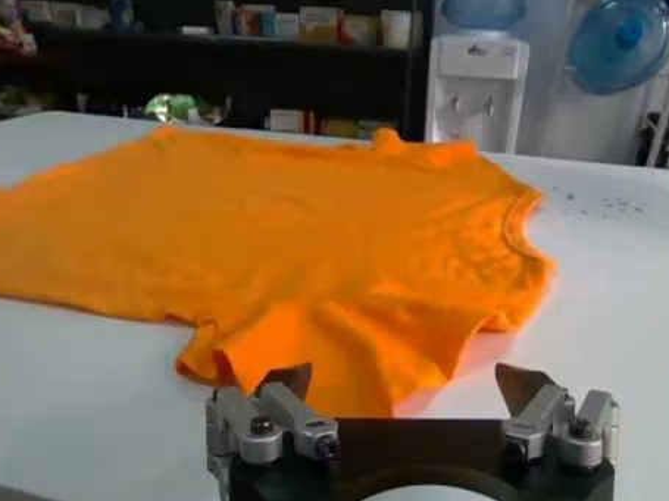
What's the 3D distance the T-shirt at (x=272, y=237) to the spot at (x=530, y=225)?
approx. 244 millimetres
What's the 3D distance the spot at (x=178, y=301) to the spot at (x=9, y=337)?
approx. 99 millimetres
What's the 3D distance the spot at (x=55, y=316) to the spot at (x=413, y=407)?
approx. 245 millimetres
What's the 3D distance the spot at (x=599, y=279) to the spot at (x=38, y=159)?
approx. 661 millimetres
